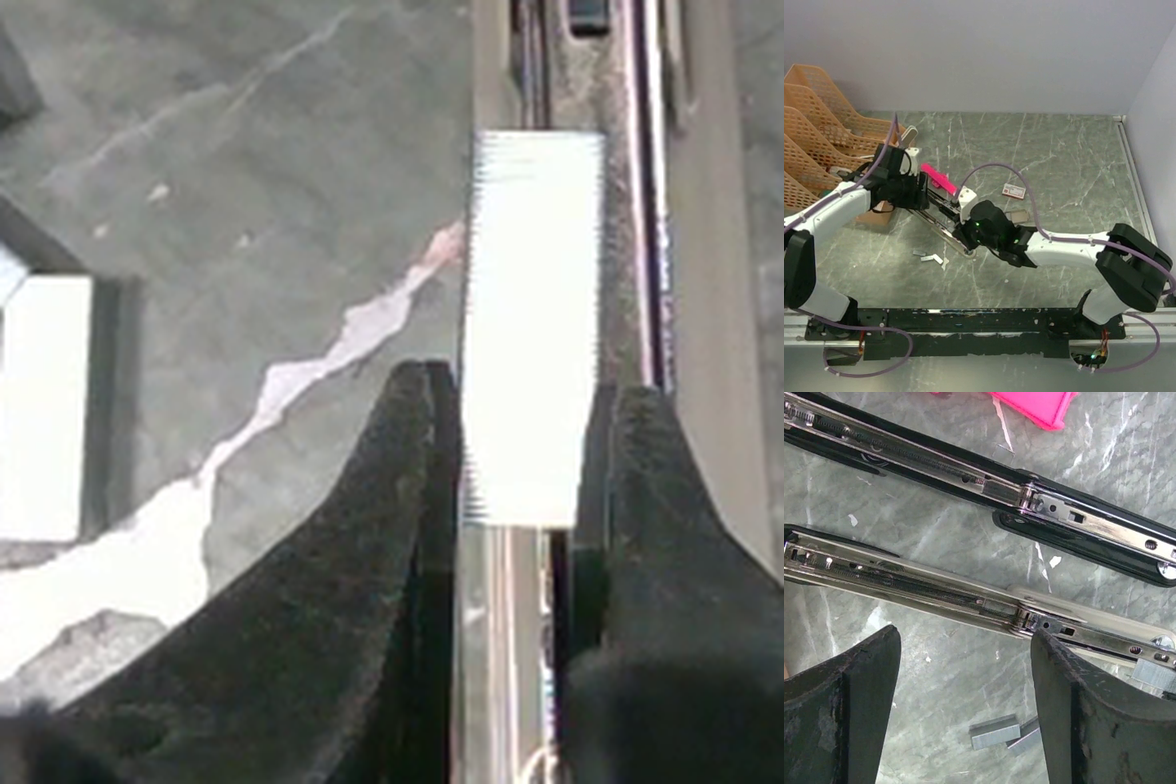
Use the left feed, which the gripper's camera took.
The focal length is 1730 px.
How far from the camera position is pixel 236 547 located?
227 mm

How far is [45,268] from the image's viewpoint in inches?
9.04

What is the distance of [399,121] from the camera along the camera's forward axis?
0.737ft

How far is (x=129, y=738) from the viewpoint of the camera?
3.11 inches

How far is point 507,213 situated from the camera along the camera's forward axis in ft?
0.500

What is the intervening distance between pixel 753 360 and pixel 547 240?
68 mm

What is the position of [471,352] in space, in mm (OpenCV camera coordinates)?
(7, -4, 150)

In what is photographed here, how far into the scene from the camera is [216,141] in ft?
0.754

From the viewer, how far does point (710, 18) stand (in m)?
0.213

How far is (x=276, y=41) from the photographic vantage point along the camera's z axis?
229 millimetres

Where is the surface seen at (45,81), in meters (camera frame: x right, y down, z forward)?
(-0.045, -0.042, 0.235)

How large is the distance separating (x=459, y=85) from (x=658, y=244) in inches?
1.54

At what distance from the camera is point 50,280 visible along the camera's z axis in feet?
0.740

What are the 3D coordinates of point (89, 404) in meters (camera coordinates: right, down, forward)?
(-0.037, 0.001, 0.225)
